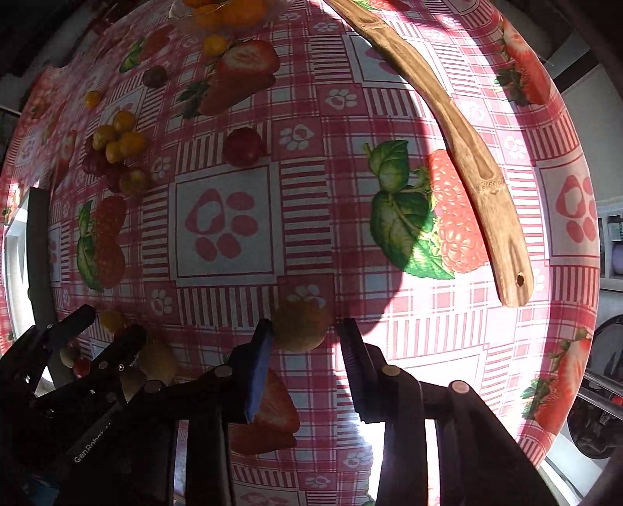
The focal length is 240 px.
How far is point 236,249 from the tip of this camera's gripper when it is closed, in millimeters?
61

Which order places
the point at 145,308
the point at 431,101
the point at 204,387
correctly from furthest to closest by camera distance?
the point at 145,308, the point at 431,101, the point at 204,387

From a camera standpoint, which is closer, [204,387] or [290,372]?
[204,387]

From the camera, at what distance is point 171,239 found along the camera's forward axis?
0.451 feet

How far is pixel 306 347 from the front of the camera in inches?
4.54

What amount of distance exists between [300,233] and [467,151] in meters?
0.11

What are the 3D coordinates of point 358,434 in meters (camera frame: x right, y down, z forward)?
(0.035, 0.112, 0.127)

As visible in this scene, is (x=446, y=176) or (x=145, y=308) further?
(x=145, y=308)

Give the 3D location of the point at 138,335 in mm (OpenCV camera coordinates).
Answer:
(-116, 49, 132)

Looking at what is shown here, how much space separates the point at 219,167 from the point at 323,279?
9.3 cm

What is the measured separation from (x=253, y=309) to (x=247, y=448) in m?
0.11

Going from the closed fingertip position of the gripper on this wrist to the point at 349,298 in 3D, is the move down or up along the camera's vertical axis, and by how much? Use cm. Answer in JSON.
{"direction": "up", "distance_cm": 1.9}

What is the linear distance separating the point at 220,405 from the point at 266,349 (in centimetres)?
4.1

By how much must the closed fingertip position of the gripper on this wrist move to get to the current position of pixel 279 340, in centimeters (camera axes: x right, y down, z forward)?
(-1.4, 0.1, -1.4)

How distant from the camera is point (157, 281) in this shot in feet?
0.46

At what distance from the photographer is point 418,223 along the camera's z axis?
12.0cm

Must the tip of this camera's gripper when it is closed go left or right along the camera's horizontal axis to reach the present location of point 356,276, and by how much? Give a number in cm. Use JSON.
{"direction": "right", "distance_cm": 2.6}

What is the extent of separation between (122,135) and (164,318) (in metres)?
0.15

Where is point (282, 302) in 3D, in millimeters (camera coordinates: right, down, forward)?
(-13, 20, 130)

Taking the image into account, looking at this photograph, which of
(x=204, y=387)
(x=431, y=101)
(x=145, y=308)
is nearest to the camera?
(x=204, y=387)

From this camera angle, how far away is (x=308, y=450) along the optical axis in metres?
0.13

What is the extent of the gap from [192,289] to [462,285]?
0.536 ft

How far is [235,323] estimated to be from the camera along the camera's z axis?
13.3 cm

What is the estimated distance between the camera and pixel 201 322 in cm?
13.7

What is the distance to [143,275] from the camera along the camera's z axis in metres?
0.14

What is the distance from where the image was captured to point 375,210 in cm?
12.3
